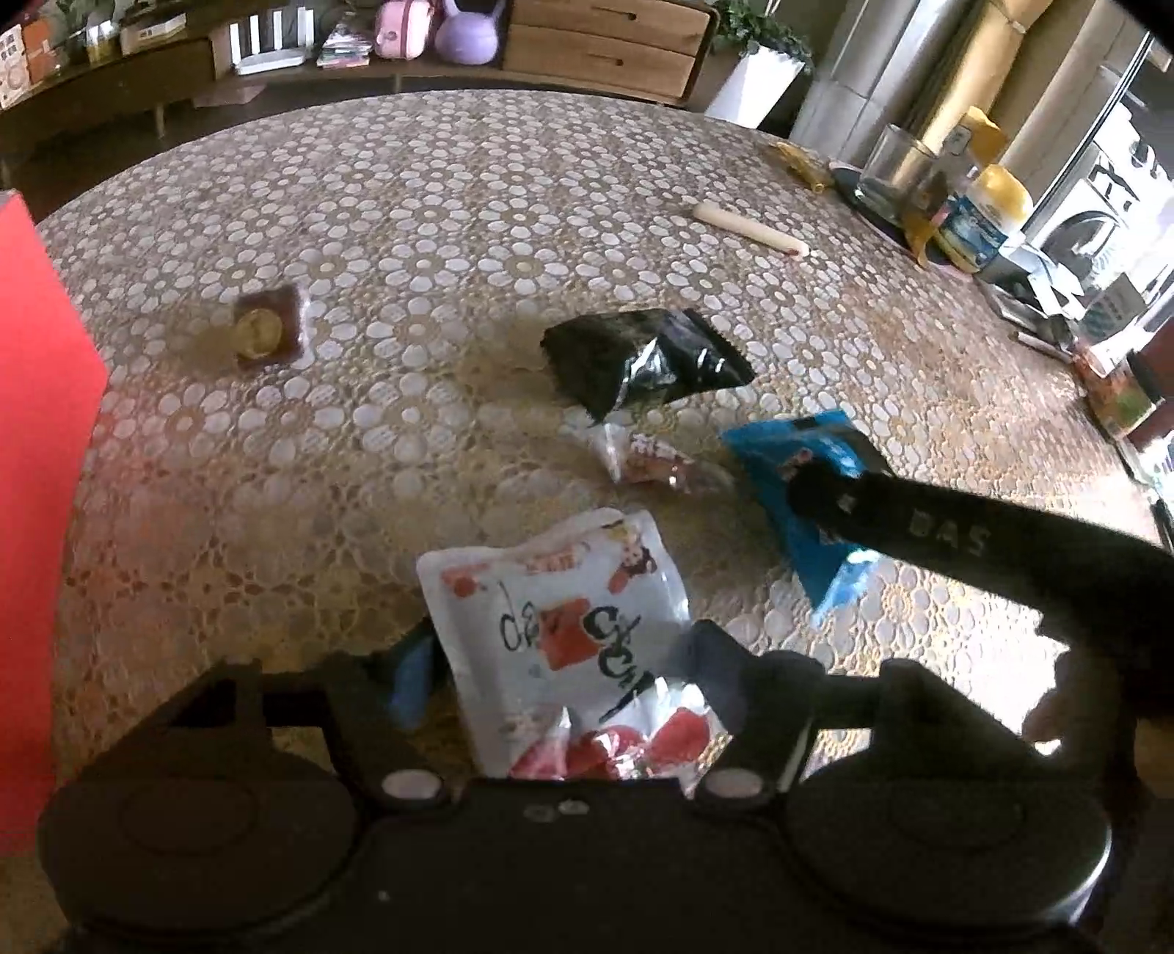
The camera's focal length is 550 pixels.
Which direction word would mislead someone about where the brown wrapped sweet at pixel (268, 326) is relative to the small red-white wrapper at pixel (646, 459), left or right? right
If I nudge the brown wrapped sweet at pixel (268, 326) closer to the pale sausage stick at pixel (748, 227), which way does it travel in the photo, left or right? right
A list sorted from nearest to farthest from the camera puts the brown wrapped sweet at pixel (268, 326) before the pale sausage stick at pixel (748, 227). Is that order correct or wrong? correct
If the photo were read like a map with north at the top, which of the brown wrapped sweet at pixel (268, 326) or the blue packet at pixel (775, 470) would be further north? the brown wrapped sweet
